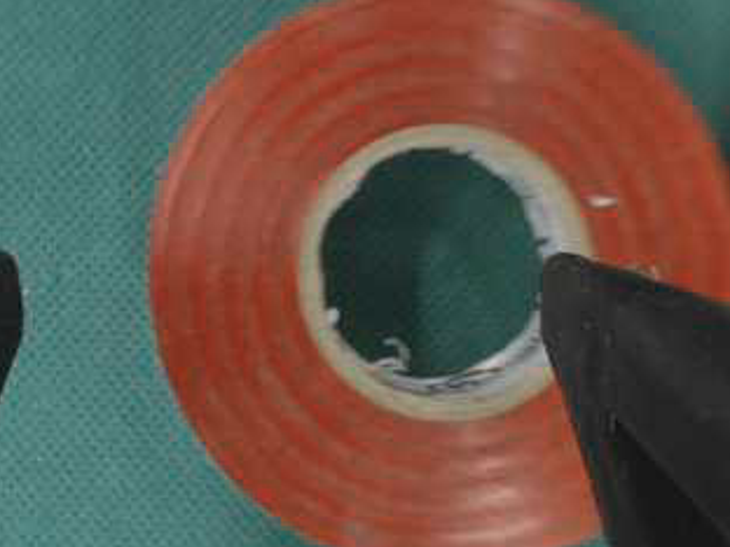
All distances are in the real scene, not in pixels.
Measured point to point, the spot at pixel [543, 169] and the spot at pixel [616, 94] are 0.5in apart.
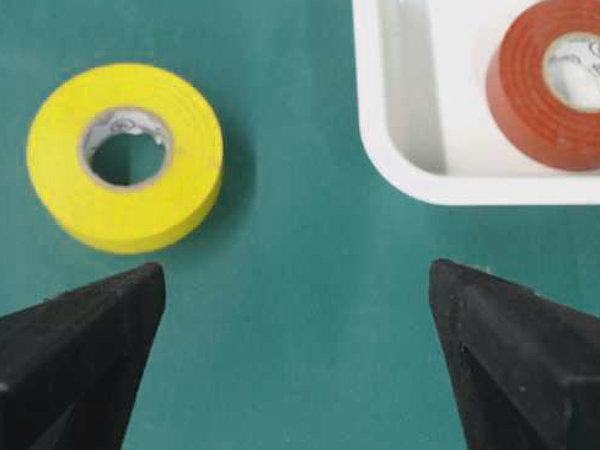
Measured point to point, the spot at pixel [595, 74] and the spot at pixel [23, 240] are 9.6in apart.
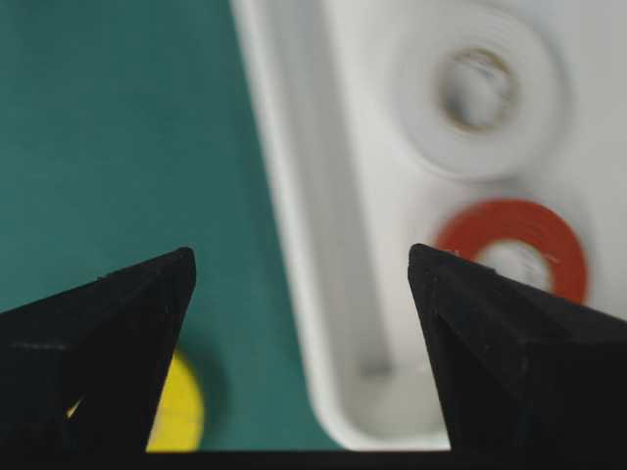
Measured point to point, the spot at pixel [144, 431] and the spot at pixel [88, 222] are 7.3in apart.
